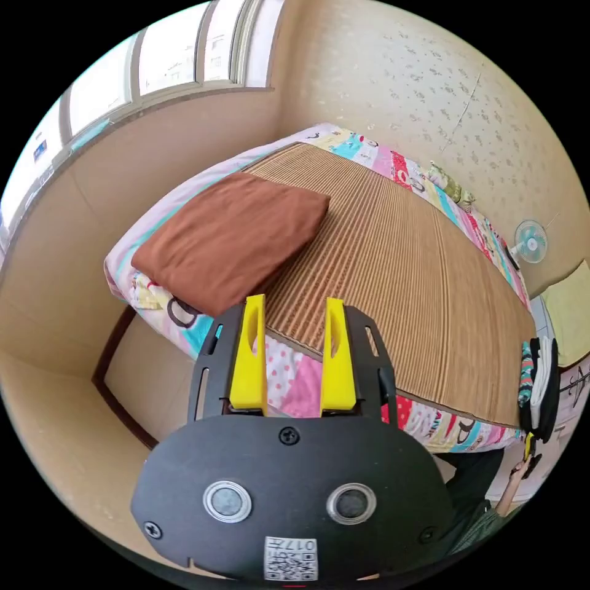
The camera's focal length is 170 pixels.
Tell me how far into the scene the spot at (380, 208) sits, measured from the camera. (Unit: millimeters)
508

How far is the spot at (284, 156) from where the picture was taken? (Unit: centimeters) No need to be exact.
56

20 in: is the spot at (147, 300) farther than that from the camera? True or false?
False

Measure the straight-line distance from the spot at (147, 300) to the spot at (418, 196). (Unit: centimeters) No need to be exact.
110

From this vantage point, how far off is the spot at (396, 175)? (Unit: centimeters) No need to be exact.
73

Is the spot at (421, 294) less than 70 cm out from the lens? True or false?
True

